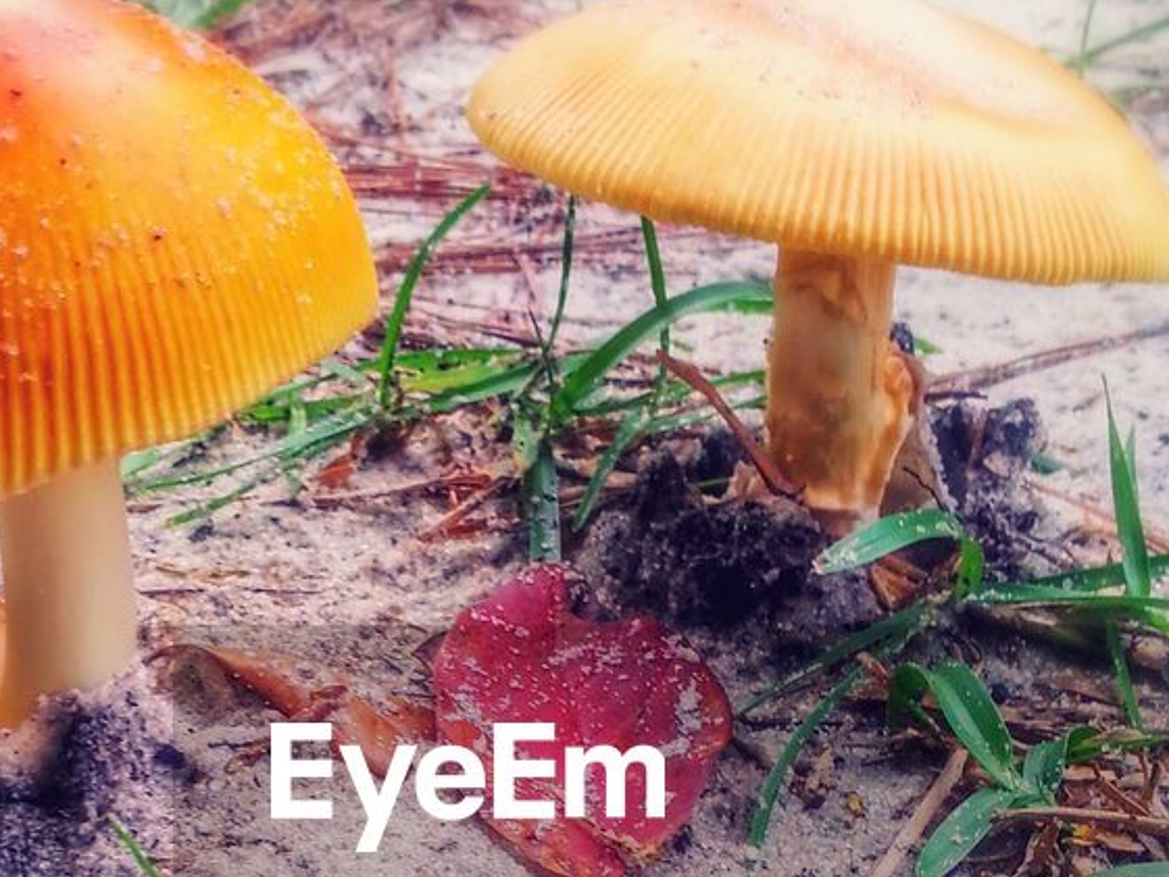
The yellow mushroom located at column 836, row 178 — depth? Estimated at 27.1 centimeters.
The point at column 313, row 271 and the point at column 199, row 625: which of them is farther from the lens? Farther: the point at column 199, row 625
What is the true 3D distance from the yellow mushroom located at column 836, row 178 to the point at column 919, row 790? Estimated: 7.3 centimeters.
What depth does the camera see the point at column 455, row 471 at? It's roughly 33.9 centimeters from the lens.
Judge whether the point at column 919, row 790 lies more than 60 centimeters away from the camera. no
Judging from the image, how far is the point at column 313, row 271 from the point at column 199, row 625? About 6.0 centimeters.
